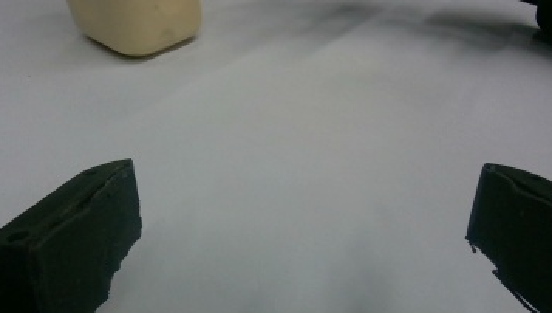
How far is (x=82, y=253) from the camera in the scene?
2.48 inches

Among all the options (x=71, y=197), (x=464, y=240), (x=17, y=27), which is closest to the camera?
(x=71, y=197)

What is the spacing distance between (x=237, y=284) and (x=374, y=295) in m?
0.06

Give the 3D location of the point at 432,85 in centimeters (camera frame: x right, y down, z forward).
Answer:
(13.1, -5.9, 28.3)

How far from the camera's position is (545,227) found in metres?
0.07

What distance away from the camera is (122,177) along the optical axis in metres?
0.08

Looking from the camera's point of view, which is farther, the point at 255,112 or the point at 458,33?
the point at 458,33

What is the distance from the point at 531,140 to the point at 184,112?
245mm

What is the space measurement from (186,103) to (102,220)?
0.554 feet

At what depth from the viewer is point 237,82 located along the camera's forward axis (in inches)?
10.01

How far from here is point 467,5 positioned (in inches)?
17.45

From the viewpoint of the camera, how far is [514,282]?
0.07 meters

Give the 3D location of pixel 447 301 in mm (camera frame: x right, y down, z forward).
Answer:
(75, 64, 147)

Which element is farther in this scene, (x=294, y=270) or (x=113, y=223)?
(x=294, y=270)

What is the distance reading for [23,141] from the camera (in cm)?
18.7

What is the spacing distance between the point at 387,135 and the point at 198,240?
0.469ft

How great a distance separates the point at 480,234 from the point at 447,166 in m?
0.14

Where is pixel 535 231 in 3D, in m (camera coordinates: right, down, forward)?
(0.054, 0.016, 0.070)

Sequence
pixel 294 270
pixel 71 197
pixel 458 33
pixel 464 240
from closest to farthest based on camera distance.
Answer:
pixel 71 197, pixel 294 270, pixel 464 240, pixel 458 33

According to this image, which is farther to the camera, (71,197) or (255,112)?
(255,112)

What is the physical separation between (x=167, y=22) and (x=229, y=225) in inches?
6.93

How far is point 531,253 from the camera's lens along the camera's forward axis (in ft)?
0.23

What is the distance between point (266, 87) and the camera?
254mm
